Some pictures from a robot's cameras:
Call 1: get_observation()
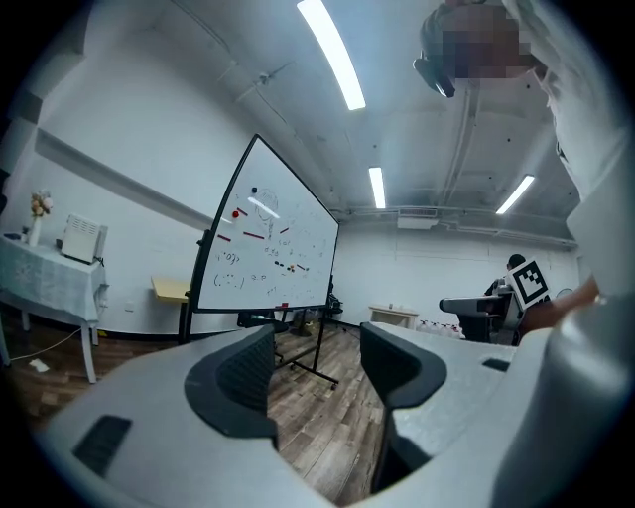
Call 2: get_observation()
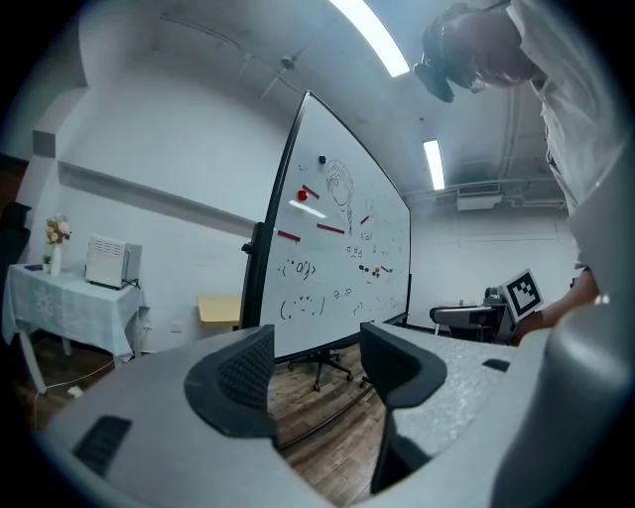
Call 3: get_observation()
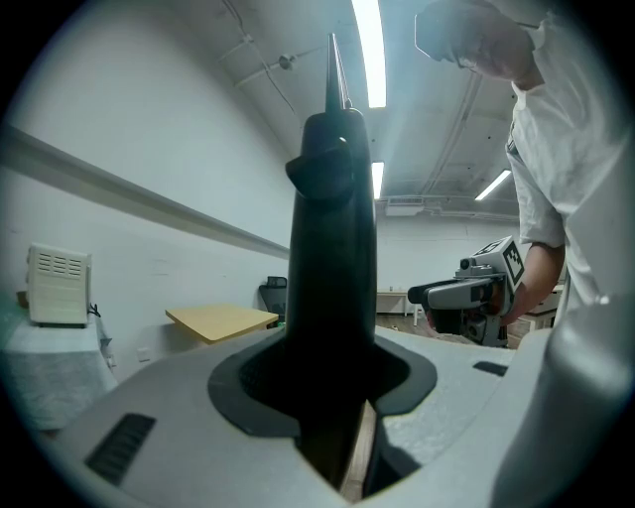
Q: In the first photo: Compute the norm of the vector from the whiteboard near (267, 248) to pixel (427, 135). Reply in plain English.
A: That's roughly 2.9 m.
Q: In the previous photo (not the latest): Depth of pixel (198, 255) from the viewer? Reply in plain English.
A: It's about 1.2 m away.
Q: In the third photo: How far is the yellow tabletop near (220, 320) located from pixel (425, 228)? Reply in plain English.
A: That's roughly 5.4 m.
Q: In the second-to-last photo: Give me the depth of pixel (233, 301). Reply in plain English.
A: The camera is 1.2 m from pixel (233, 301).
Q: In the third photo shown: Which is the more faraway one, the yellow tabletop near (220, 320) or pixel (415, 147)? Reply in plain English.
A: Pixel (415, 147) lies farther out.
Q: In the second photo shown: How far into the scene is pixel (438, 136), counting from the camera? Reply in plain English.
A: I'd say 1.7 m.
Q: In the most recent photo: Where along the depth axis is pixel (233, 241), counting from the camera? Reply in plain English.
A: Around 1.5 m.
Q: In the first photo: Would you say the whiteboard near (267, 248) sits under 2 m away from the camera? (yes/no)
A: Yes
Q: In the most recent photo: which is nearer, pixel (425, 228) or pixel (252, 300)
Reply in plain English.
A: The nearer one is pixel (252, 300).
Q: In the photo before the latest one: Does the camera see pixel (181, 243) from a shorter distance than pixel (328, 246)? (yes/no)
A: No
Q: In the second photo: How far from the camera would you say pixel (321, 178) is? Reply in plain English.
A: Around 0.5 m.
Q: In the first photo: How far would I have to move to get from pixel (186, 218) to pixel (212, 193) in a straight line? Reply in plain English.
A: Around 0.4 m, point to point.
